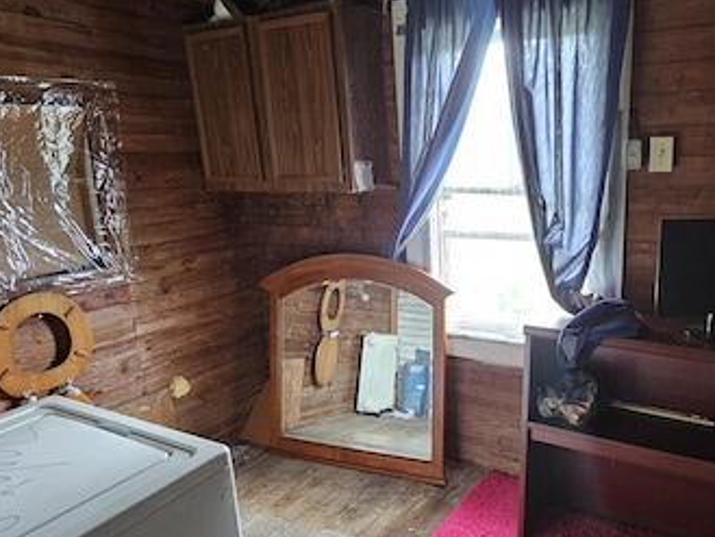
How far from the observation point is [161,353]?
2815mm

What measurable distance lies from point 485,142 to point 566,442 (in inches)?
50.1

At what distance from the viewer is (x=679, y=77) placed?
1.89 m

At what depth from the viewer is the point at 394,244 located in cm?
257

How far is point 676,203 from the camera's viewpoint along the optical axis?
1.96m

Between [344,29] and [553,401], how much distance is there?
1.69 metres

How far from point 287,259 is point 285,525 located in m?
1.31

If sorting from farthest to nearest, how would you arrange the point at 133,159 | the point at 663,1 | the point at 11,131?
the point at 133,159
the point at 11,131
the point at 663,1

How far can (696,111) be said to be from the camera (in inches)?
73.8

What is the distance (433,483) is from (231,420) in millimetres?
1202

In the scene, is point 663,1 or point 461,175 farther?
point 461,175

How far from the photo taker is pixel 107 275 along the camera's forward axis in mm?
2550

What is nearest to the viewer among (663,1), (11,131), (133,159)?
(663,1)

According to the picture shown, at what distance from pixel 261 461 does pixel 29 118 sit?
179 cm

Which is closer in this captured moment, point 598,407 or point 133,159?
point 598,407

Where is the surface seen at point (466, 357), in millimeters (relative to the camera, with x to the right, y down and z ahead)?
(524, 416, 2559)

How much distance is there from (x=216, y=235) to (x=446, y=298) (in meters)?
1.26

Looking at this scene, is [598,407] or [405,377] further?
[405,377]

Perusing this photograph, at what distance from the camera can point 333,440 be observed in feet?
9.31

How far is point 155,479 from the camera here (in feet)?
3.73

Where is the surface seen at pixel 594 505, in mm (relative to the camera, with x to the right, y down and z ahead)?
(1004, 996, 2217)

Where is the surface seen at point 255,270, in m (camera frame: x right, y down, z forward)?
(-0.53, 0.02, 3.23)

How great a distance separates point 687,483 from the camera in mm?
1979
